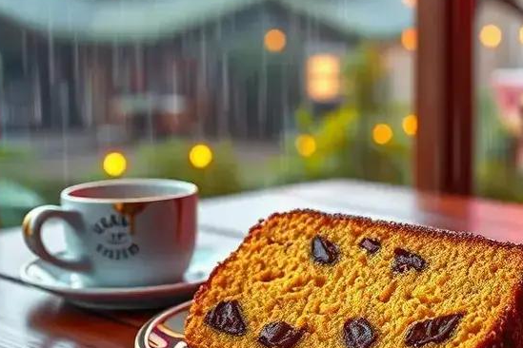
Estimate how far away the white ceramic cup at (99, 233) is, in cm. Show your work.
Edge pixels: (21, 230), (197, 230)
True size ≈ 14.8 cm
Size in the image = 197 - 21 = 176 px
Focal length ≈ 1090 px
Distance = focal length · true size / size in the image = 1090 · 14.8 / 176 = 91.7 cm
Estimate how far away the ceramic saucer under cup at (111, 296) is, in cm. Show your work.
Edge pixels: (21, 269), (228, 253)
True size ≈ 17.4 cm
Size in the image = √((228 - 21)² + (269 - 253)²) = 208 px
Distance = focal length · true size / size in the image = 1090 · 17.4 / 208 = 91.2 cm
